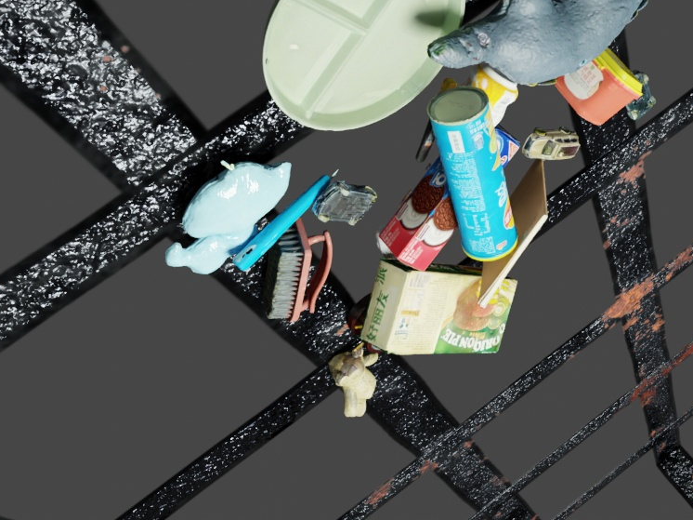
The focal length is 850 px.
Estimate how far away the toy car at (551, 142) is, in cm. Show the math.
Edge pixels: (522, 145), (580, 145)
Real span parallel to the image plane ≈ 8.0 cm
Span in the image = 580 − 522 = 58 px
Depth = focal length × real span ÷ span in the image = 850 × 8.0 ÷ 58 = 117.2 cm
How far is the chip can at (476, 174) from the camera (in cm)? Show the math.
Edge pixels: (452, 88), (497, 260)
Real span parallel to the image plane ≈ 20.6 cm
Span in the image = √((497 − 452)² + (260 − 88)²) = 178 px
Depth = focal length × real span ÷ span in the image = 850 × 20.6 ÷ 178 = 98.4 cm
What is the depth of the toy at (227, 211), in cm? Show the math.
Edge pixels: (284, 162), (199, 274)
Real span parallel to the image plane ≈ 14.9 cm
Span in the image = √((284 − 199)² + (274 − 162)²) = 141 px
Depth = focal length × real span ÷ span in the image = 850 × 14.9 ÷ 141 = 89.8 cm
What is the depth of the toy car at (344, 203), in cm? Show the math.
Edge pixels: (314, 202), (374, 202)
Real span parallel to the image plane ≈ 7.2 cm
Span in the image = 374 − 314 = 60 px
Depth = focal length × real span ÷ span in the image = 850 × 7.2 ÷ 60 = 102.0 cm
